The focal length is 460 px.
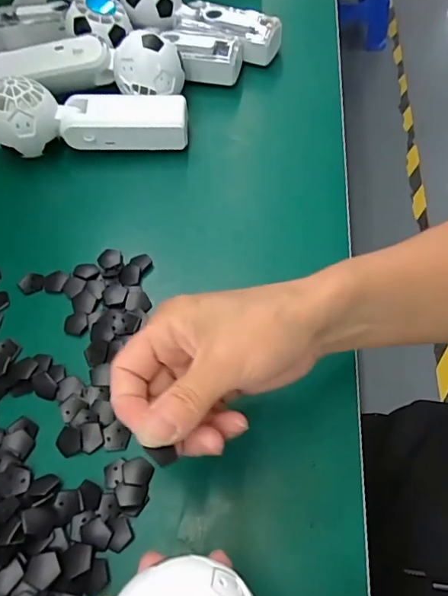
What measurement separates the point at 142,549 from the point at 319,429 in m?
0.13

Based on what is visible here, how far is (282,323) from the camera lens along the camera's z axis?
22.3cm

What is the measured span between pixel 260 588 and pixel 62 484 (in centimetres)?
13.5

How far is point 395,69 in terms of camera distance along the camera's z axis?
5.764 ft

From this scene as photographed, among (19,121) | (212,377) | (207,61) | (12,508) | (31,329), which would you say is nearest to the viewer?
(212,377)

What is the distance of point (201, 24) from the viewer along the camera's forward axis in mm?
508

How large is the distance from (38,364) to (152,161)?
8.79 inches

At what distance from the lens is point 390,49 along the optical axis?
185.7 centimetres

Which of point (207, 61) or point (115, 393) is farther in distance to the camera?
point (207, 61)

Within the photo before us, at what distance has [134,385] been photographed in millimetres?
234

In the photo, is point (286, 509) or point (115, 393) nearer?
point (115, 393)

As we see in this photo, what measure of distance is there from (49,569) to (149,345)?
0.460ft

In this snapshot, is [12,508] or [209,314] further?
[12,508]

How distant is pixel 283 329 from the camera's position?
0.22 m

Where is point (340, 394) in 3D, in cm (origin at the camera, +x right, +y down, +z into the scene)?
(8.0, 6.8, 30.7)

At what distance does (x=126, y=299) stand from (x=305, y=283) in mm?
159

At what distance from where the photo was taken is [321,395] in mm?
307

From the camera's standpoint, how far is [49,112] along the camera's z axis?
16.66 inches

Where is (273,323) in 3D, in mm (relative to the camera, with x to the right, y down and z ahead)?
(25, 13, 222)

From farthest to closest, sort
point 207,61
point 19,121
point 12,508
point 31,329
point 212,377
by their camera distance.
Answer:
1. point 207,61
2. point 19,121
3. point 31,329
4. point 12,508
5. point 212,377

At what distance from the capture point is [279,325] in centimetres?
22.3

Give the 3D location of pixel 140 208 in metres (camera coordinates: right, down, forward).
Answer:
(-0.085, -0.090, 0.493)

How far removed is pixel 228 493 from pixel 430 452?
0.627ft
